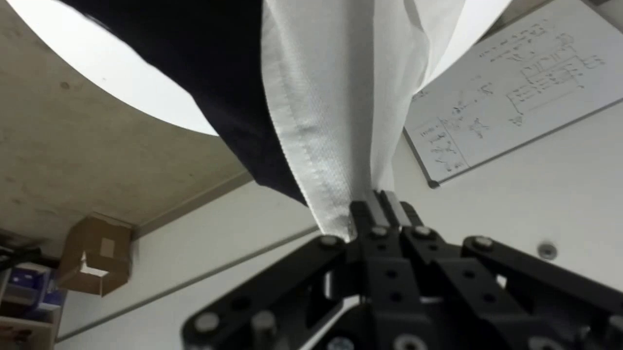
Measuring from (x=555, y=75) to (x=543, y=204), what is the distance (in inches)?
20.83

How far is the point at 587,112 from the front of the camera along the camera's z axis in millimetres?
1318

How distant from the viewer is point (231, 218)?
2.129 m

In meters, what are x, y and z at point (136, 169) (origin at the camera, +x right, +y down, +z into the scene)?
(-0.986, -0.039, 1.997)

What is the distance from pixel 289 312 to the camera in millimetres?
100

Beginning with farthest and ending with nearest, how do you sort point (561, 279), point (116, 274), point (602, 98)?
point (116, 274) > point (602, 98) > point (561, 279)

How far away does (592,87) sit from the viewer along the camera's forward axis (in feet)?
4.384

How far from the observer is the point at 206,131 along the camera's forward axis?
854 millimetres

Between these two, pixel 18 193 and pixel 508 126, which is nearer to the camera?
pixel 508 126

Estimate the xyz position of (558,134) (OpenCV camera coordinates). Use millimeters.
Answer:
(939, -161, 1367)

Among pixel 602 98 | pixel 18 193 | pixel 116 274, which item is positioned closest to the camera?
pixel 602 98

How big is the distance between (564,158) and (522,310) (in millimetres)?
1539

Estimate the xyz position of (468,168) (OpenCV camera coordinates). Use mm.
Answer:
(638, -31, 1461)

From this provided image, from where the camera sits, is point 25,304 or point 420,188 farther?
point 25,304

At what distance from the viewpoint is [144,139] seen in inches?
71.45

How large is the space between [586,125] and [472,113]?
39.8 cm

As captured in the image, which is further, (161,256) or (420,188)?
(161,256)

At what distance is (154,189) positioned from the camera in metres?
2.188

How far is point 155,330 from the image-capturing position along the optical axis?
2101mm

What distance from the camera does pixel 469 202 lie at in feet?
4.750

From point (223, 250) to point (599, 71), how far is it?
1.935 metres

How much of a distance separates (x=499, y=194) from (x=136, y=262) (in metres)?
2.218

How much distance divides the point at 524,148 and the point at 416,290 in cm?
155.1
